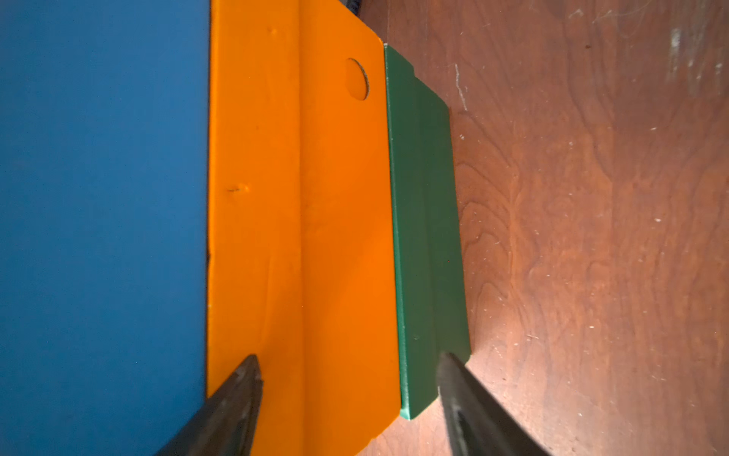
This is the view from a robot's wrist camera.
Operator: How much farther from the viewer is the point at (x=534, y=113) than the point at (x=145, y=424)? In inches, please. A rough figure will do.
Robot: 6
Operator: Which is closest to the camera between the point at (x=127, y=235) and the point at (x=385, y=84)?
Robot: point at (x=127, y=235)
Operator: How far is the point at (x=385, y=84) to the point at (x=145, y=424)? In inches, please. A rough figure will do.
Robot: 8
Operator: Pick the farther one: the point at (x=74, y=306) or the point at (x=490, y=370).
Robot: point at (x=490, y=370)
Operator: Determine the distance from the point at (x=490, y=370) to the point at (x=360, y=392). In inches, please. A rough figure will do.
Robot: 6
